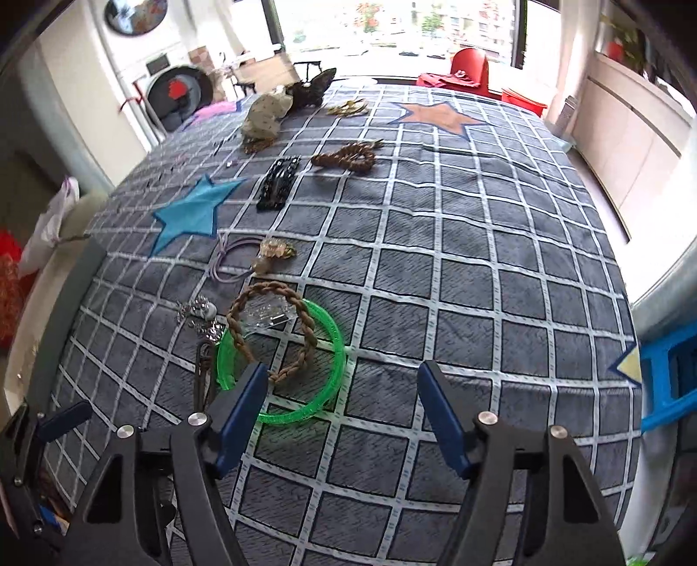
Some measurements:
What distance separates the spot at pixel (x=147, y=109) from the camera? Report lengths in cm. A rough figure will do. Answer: 76
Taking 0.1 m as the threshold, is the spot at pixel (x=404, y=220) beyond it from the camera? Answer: yep
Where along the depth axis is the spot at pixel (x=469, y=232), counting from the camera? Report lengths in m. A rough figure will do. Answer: 0.18
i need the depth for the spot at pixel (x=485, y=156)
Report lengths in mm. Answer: 234
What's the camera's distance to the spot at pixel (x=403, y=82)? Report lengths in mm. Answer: 1441
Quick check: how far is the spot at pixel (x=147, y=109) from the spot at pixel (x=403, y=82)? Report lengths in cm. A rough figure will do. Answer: 166
